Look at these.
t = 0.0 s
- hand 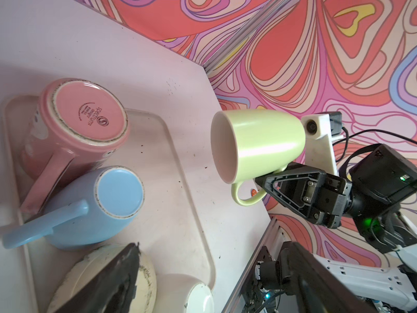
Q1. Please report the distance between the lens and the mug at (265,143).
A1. About 19 centimeters.

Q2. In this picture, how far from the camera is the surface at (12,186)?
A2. About 21 centimeters.

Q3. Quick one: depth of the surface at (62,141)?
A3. About 17 centimeters.

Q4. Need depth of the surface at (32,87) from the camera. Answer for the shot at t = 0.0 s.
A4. About 27 centimeters.

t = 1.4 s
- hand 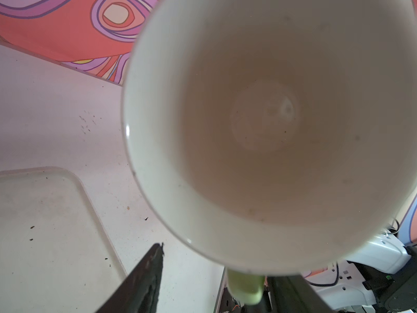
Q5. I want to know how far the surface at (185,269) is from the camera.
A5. About 44 centimeters.

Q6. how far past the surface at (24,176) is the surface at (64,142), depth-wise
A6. About 8 centimeters.

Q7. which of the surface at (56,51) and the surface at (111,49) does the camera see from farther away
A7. The surface at (111,49).

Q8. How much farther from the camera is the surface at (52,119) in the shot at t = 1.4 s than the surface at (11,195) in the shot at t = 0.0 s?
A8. 15 centimeters.

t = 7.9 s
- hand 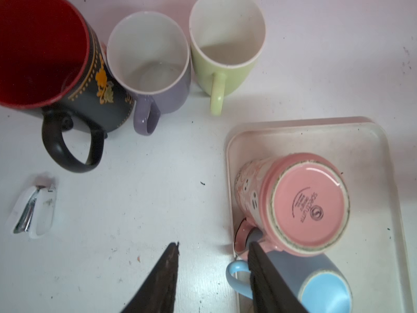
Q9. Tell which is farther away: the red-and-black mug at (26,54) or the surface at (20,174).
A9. The surface at (20,174).

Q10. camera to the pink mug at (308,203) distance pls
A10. About 15 centimeters.

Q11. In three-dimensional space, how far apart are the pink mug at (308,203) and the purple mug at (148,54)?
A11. About 26 centimeters.

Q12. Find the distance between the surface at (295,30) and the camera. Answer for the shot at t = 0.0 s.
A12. About 65 centimeters.

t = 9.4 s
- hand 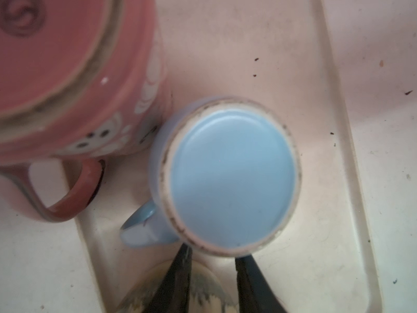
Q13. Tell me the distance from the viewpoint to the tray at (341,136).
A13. About 19 centimeters.

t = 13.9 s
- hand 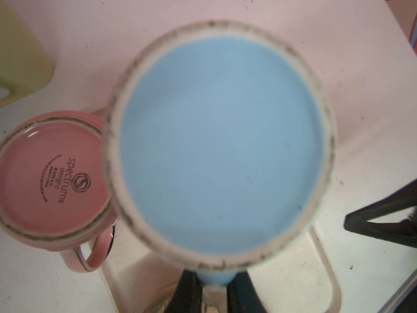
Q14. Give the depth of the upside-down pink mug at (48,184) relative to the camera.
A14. About 12 centimeters.

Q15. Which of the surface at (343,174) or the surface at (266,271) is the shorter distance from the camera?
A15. The surface at (266,271).

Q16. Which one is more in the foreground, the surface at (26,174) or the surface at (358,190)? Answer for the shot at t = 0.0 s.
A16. The surface at (26,174).

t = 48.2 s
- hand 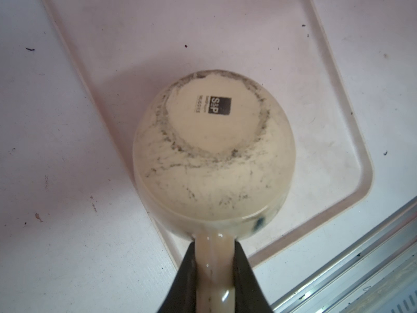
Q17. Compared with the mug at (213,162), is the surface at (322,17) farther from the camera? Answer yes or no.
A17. Yes.

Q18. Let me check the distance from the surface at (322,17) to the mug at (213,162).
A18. About 26 centimeters.

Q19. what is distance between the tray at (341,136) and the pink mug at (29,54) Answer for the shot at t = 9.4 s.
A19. About 24 centimeters.

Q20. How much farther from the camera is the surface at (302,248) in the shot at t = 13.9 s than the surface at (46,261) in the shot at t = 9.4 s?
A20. 11 centimeters.

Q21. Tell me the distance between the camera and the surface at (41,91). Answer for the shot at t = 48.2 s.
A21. About 19 centimeters.

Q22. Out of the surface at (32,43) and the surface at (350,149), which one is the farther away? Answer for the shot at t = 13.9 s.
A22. The surface at (350,149).

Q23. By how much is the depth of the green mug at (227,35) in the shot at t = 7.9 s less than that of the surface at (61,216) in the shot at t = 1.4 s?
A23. 6 centimeters.

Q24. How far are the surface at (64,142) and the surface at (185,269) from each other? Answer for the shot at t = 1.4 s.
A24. About 38 centimeters.

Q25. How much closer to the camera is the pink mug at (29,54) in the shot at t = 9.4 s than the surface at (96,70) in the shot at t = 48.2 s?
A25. 14 centimeters.

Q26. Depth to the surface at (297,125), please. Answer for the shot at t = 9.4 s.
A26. About 18 centimeters.

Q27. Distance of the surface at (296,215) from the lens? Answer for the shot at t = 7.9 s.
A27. About 15 centimeters.

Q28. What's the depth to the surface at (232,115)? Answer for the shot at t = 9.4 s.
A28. About 7 centimeters.

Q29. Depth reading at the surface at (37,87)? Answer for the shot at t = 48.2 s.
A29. About 19 centimeters.

